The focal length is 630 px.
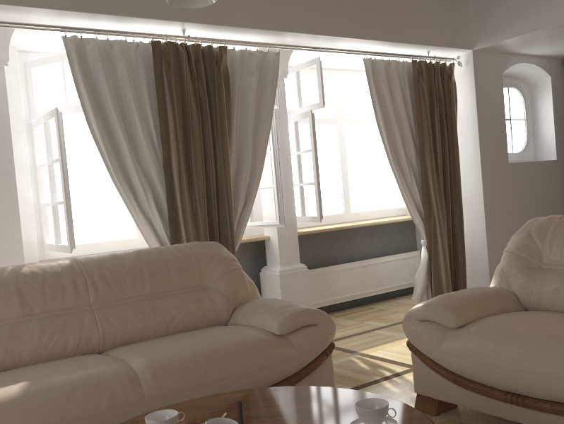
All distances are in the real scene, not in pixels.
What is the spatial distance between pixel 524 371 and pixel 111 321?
6.32 feet

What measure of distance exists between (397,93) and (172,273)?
2883mm

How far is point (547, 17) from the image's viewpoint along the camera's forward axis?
5033 millimetres

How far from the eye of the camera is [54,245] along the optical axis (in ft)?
14.1

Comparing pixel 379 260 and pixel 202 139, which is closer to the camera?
pixel 202 139

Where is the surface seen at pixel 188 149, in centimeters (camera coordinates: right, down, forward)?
(-62, -42, 421)

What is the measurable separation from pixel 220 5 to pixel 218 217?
144 centimetres

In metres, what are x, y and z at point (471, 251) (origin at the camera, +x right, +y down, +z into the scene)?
(1.81, 0.38, 5.89)

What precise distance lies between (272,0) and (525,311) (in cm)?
279

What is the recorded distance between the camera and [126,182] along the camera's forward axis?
4.05 metres

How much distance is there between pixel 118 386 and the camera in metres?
2.59

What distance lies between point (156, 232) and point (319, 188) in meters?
1.51

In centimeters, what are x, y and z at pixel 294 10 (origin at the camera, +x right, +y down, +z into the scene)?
(9, -147, 459)

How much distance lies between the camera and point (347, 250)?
19.6 ft

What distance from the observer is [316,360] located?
3159 millimetres

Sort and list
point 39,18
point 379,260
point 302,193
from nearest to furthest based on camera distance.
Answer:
point 39,18
point 302,193
point 379,260

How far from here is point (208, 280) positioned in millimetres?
3509

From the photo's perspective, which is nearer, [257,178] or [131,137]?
[131,137]

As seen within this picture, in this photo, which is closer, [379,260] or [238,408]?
[238,408]

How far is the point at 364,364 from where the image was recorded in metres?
4.02

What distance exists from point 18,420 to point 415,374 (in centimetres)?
181

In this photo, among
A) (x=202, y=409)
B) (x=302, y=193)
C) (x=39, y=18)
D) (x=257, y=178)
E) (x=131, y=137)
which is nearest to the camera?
(x=202, y=409)

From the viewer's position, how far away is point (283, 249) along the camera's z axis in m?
5.13
